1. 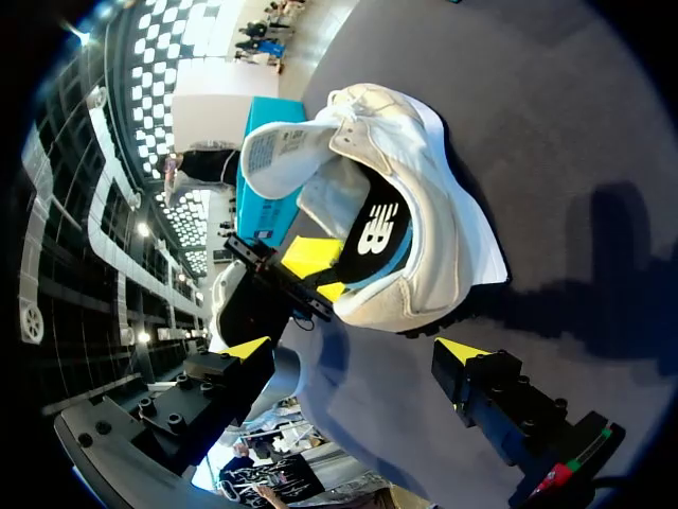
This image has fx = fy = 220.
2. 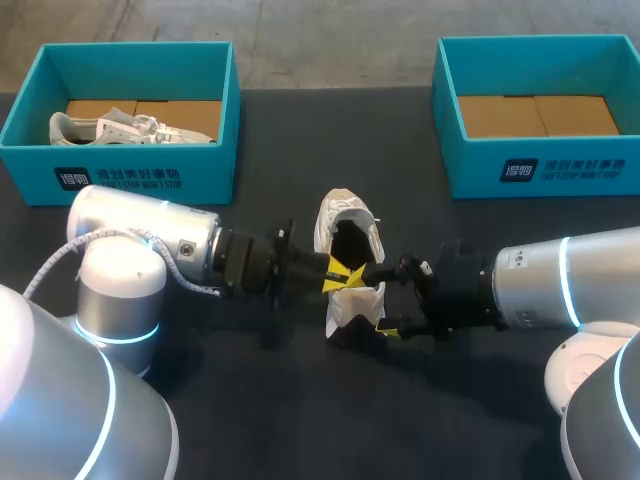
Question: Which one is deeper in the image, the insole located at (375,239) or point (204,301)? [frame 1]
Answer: point (204,301)

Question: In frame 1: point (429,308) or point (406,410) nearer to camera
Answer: point (429,308)

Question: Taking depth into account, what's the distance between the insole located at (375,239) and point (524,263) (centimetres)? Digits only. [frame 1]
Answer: 11.6

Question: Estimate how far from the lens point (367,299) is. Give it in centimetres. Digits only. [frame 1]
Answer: 11.6

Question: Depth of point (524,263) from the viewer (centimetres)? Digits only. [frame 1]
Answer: 13.1

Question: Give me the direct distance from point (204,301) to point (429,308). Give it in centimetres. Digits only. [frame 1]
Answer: 794.9

